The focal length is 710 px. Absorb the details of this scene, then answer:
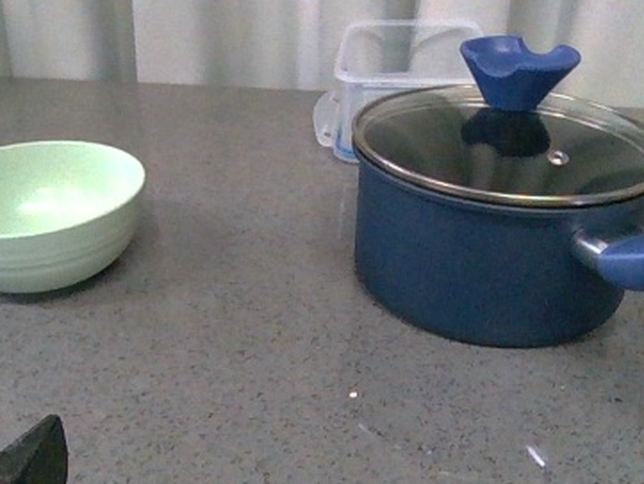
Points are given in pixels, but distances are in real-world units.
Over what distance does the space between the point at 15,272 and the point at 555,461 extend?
0.940 feet

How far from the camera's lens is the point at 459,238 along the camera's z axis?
1.160ft

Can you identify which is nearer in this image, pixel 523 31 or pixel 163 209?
pixel 163 209

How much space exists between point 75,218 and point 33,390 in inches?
6.52

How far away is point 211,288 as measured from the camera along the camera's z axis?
42.6 cm

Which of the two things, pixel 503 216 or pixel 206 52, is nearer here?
pixel 503 216

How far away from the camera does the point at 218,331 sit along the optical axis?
0.387 meters

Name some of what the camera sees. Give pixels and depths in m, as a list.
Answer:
- dark blue pot (512, 215): 0.338 m
- green bowl (27, 213): 0.468 m

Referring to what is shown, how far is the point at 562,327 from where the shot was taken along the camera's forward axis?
375 millimetres

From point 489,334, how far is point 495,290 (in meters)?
0.029

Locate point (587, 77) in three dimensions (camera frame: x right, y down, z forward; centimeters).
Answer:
(27.2, -16.8, 75.1)

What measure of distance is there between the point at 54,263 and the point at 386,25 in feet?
1.594

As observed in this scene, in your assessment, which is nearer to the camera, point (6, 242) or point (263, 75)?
point (6, 242)

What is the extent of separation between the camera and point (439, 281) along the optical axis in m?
0.372

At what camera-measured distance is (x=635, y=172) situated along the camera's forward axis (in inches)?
14.32

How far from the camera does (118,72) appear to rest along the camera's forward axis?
835 millimetres

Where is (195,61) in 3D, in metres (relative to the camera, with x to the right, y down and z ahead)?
(-0.142, -0.200, 0.794)

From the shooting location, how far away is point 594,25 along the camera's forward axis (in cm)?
72.6
